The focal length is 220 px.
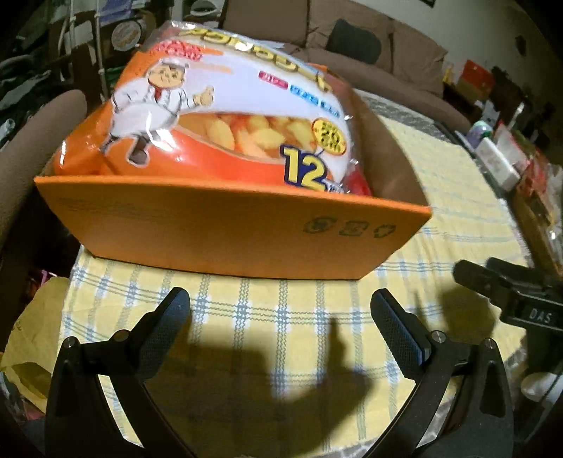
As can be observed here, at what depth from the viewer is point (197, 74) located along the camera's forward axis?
112 mm

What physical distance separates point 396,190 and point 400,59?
1712 millimetres

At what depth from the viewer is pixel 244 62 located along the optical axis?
13.5 cm

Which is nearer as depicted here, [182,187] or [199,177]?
[182,187]

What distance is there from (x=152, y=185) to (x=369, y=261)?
0.453 ft

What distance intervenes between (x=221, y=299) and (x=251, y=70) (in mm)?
174

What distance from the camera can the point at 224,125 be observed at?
0.381ft

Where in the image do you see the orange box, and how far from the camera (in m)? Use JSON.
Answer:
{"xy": [225, 236], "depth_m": 0.111}

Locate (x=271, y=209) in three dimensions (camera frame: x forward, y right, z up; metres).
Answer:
(0.093, -0.003, 0.008)

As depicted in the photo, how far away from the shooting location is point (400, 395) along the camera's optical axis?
112 mm

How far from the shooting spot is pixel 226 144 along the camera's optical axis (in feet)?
0.376

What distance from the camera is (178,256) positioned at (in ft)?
0.429

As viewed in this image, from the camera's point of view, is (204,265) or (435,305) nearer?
(204,265)

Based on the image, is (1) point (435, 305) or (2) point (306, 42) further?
(2) point (306, 42)

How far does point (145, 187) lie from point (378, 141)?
17.8 cm

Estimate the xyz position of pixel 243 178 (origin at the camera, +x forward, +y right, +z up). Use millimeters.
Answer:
(116, -20, 27)

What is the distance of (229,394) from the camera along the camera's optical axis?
0.106 m

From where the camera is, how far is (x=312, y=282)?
0.165 m
